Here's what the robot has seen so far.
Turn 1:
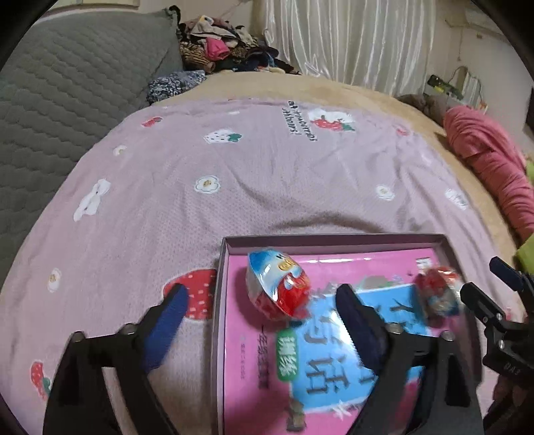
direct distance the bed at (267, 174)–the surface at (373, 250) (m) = 0.179
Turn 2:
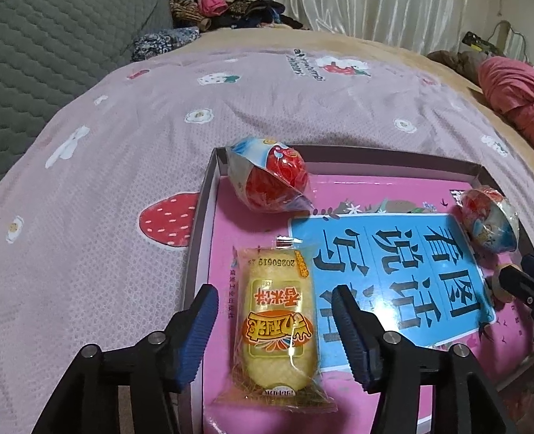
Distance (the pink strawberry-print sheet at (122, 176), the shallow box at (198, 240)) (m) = 0.137
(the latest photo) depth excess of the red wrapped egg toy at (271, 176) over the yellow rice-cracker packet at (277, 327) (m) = 0.044
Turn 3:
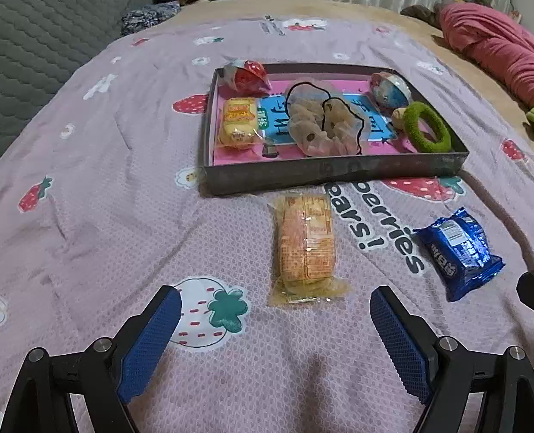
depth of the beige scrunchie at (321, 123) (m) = 0.273
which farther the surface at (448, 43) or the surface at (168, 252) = surface at (448, 43)
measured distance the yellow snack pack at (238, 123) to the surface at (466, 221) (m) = 0.248
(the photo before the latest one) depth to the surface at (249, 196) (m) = 0.168
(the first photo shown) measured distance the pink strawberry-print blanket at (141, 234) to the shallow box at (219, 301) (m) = 0.140
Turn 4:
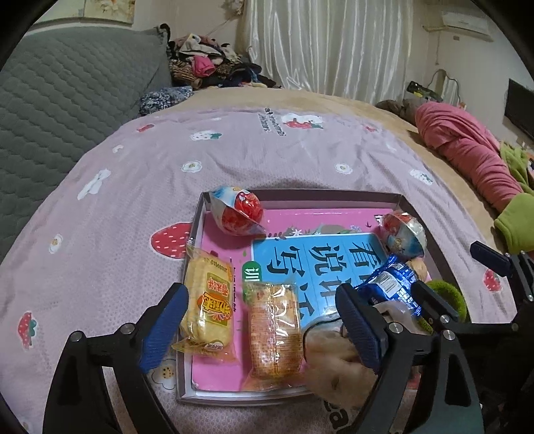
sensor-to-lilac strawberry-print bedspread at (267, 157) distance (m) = 0.359
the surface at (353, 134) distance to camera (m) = 0.511
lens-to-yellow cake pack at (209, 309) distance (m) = 0.147
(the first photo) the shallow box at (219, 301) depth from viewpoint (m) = 0.171
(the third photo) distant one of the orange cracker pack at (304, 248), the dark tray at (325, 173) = dark tray
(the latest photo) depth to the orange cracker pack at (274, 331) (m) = 0.144
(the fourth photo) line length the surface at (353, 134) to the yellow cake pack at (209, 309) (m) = 0.580
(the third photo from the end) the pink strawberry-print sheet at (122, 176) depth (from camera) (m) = 0.220
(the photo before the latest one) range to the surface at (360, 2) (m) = 1.848
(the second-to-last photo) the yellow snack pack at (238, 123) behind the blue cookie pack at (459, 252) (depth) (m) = 0.101
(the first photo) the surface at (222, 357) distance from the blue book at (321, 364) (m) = 0.088
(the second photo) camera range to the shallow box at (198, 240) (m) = 0.152
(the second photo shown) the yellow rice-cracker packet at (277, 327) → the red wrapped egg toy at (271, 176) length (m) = 0.091
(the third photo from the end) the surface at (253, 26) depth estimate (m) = 1.183
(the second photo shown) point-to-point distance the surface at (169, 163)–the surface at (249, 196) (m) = 0.113
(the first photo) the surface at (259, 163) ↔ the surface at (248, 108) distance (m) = 0.276
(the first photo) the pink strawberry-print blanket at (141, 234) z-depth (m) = 0.226
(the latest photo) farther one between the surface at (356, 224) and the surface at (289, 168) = surface at (289, 168)
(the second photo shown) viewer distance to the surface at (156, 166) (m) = 0.228
